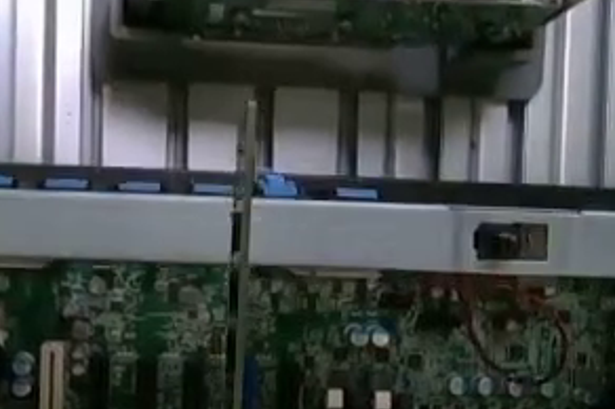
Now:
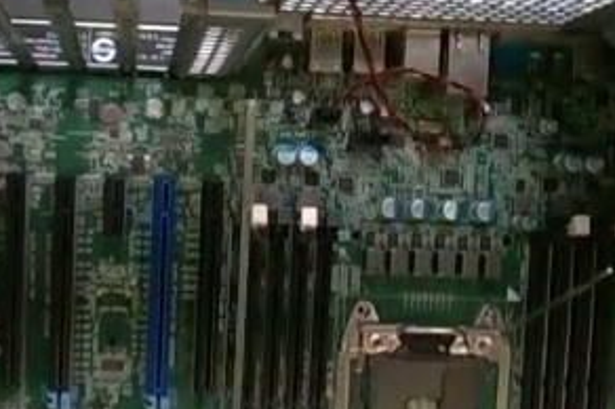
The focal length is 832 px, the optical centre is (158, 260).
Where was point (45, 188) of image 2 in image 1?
[126, 367]
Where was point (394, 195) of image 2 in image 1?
[461, 370]
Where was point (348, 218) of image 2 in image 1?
[417, 393]
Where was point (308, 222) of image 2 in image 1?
[382, 406]
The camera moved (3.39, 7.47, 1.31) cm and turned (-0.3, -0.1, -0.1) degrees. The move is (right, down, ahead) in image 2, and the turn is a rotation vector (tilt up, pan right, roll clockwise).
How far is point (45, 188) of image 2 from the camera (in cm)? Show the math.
Match in image 1: (126, 367)
Lens distortion: small
Without the rotation = (126, 367) rotated by (0.3, 0.1, 0.1) degrees = (127, 363)
Disparity in y = 363 - 188 = 175 px
Pixels from centre = 363 - 260 = 103 px
Depth = (focal length × move down - pixels from centre × move ahead) / disparity = (832 × 7.47 - 103 × 1.31) / 175 = (6215.04 - 134.93) / 175 = 6080.11 / 175 = 34.7 cm
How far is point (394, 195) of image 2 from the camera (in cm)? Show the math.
Match in image 1: (461, 370)
Lens distortion: small
Without the rotation = (461, 370) rotated by (0.3, 0.1, 0.1) degrees = (462, 366)
Disparity in y = 366 - 195 = 171 px
Pixels from centre = 366 - 260 = 106 px
Depth = (focal length × move down - pixels from centre × move ahead) / disparity = (832 × 7.47 - 106 × 1.31) / 171 = (6215.04 - 138.86) / 171 = 6076.18 / 171 = 35.5 cm
